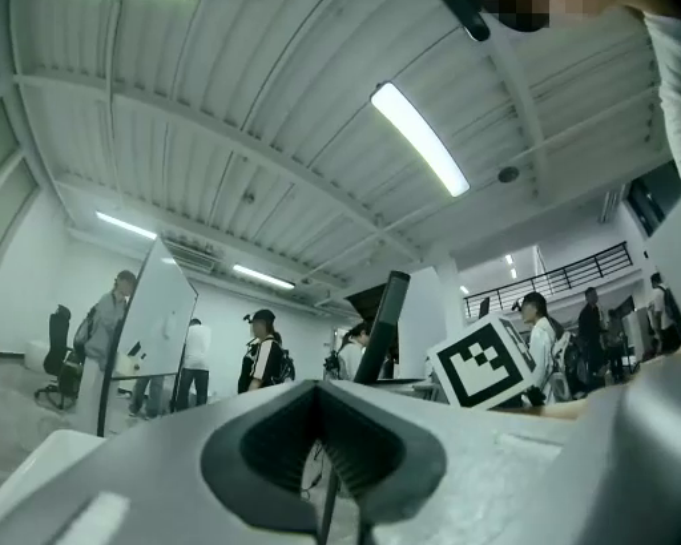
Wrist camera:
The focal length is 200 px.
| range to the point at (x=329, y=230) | 2.7 m |
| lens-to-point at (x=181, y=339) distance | 1.5 m |
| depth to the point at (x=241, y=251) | 2.8 m |
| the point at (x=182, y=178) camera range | 1.8 m |
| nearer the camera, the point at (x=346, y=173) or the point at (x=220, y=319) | the point at (x=346, y=173) |
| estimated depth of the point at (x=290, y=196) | 2.2 m |
